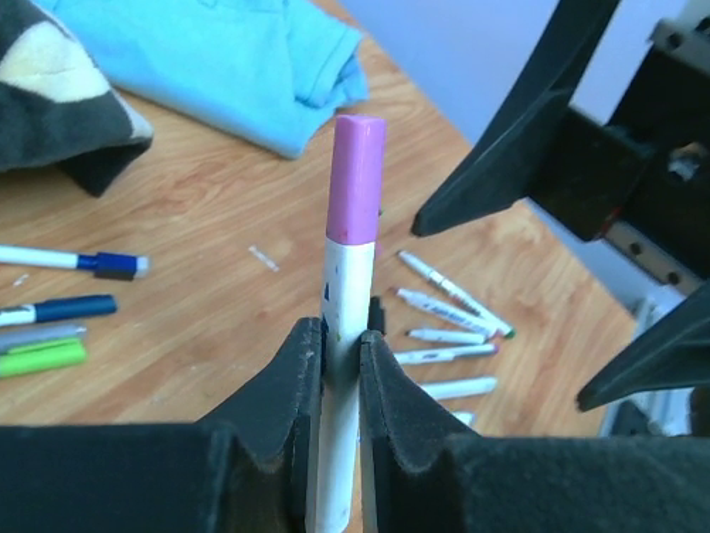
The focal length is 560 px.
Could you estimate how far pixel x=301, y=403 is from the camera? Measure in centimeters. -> It's 9.2 centimeters away.
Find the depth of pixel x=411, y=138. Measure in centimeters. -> 61.2 centimeters.
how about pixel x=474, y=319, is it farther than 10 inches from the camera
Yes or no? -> yes
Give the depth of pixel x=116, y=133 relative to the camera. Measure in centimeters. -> The camera is 29.2 centimeters from pixel x=116, y=133.
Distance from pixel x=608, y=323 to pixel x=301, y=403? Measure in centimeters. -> Looks like 60.3 centimeters.
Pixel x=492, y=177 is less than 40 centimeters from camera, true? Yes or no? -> yes
